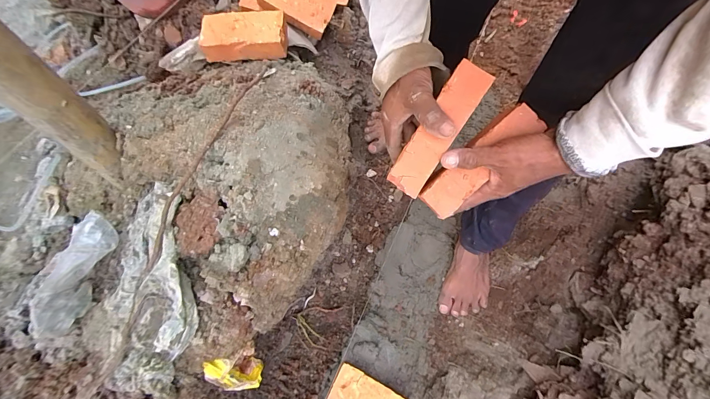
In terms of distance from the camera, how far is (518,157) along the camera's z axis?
334 mm

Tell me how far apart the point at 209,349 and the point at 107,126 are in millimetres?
337

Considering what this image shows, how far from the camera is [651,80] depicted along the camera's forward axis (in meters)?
0.267

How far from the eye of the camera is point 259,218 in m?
0.391

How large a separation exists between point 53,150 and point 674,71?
0.998 metres

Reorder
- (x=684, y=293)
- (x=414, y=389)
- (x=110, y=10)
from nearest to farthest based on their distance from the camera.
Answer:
(x=684, y=293) < (x=414, y=389) < (x=110, y=10)

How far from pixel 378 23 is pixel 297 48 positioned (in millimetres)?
382

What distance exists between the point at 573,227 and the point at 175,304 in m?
0.726

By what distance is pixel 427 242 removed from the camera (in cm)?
80.8

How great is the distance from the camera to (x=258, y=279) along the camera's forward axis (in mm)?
406

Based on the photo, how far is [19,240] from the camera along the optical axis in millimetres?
617

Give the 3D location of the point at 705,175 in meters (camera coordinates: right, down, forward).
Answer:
(0.485, -0.033, 0.445)

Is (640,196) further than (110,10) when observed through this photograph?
No

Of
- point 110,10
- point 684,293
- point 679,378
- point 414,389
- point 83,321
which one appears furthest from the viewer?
point 110,10

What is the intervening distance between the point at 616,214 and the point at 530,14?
93.0 centimetres

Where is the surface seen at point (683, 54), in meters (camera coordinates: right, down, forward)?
(0.257, -0.113, 0.251)

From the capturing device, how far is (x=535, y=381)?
509 millimetres

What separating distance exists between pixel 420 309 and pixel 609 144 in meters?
0.541

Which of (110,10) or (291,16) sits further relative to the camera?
(110,10)

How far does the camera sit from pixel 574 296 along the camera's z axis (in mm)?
599

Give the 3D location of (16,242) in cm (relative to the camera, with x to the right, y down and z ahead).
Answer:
(-64.6, 8.3, 61.4)

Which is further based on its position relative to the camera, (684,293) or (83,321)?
(83,321)

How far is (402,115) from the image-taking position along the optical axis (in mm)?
377
